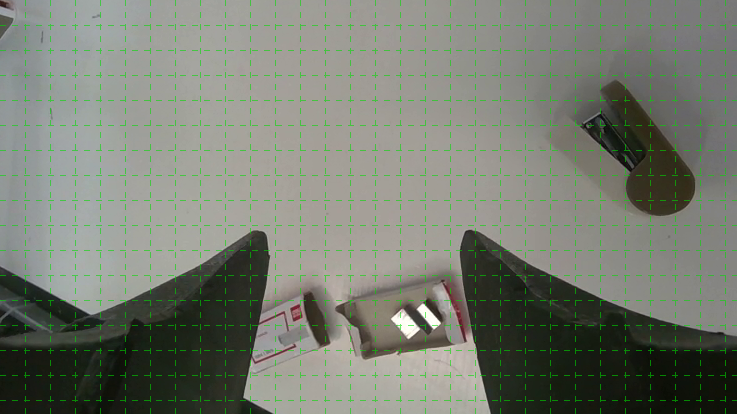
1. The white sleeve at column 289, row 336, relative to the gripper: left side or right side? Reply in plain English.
Left, that's it.
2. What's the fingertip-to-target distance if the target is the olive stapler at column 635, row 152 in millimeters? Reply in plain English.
I estimate 142 mm.
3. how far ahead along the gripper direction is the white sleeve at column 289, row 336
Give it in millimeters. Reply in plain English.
Looks like 27 mm.
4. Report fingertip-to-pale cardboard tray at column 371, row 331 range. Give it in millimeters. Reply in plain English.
Close to 156 mm.
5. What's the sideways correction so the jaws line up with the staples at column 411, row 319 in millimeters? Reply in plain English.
Roughly 29 mm right for the staples at column 411, row 319.
